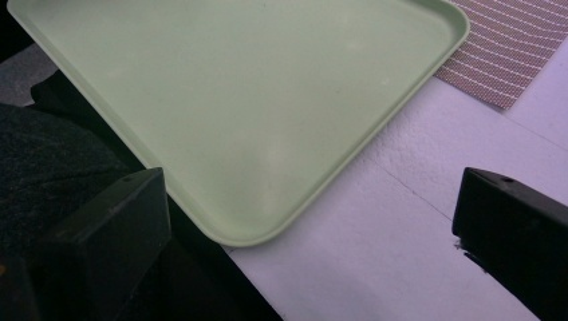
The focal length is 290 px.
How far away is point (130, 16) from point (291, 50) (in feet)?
0.56

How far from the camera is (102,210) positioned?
0.207 ft

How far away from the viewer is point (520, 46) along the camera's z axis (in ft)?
0.77

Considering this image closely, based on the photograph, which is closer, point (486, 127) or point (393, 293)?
point (393, 293)

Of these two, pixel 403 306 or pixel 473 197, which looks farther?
pixel 403 306

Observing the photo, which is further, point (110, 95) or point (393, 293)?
point (110, 95)

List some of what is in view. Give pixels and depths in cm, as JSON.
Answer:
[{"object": "tray", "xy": [235, 100], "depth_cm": 22.7}]

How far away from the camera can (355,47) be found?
0.24 metres

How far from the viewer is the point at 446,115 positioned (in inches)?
8.22

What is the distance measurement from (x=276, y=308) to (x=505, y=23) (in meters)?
0.29

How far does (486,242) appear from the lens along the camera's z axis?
0.08 metres

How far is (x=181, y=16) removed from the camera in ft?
0.92

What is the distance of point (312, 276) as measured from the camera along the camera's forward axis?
0.543 feet

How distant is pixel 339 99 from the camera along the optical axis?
220 mm

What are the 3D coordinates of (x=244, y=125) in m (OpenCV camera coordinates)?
(-0.029, -0.026, 0.215)

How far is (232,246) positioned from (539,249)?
0.460ft

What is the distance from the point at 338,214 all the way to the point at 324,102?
87mm

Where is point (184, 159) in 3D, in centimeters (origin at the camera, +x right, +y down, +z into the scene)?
(-7.0, 0.0, 20.5)
